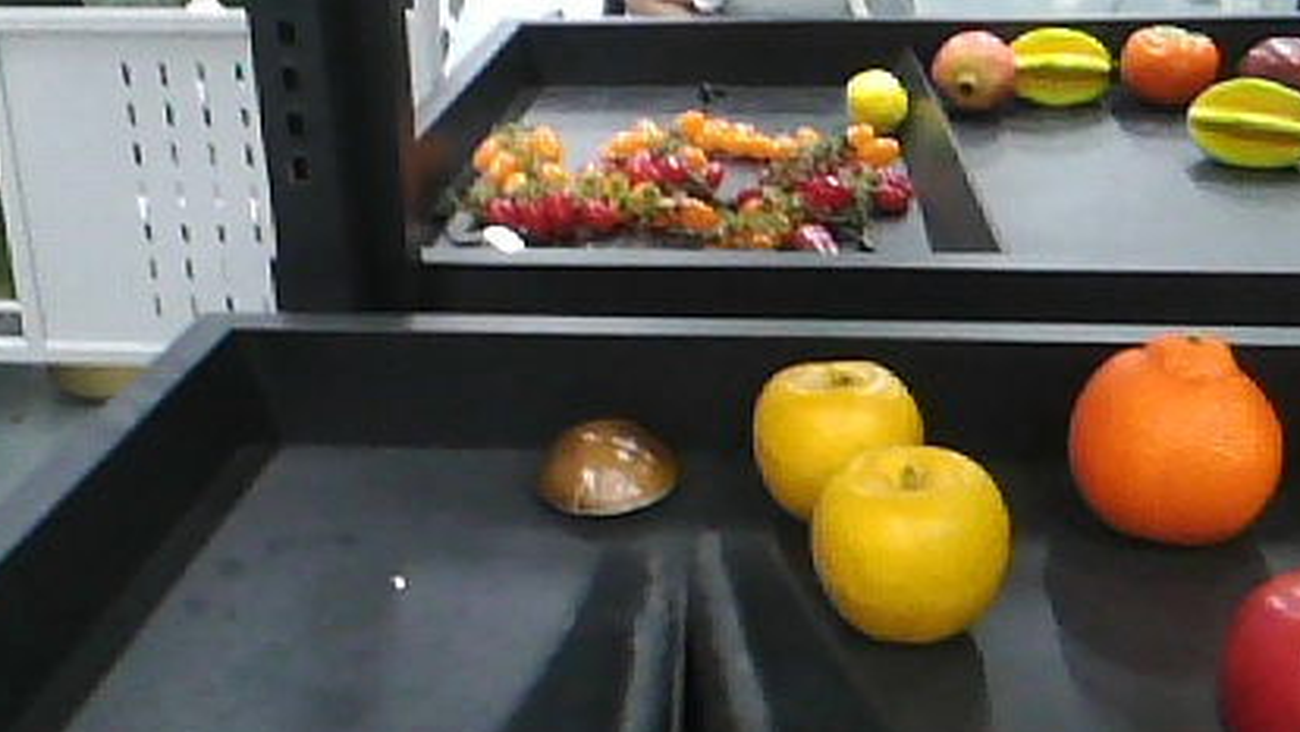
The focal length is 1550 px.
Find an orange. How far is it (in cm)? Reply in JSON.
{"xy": [1175, 441], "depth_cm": 71.0}
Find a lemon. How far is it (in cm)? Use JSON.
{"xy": [877, 102], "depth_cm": 145.5}
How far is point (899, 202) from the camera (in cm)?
126.5
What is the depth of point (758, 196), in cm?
122.6
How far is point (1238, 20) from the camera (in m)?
1.60
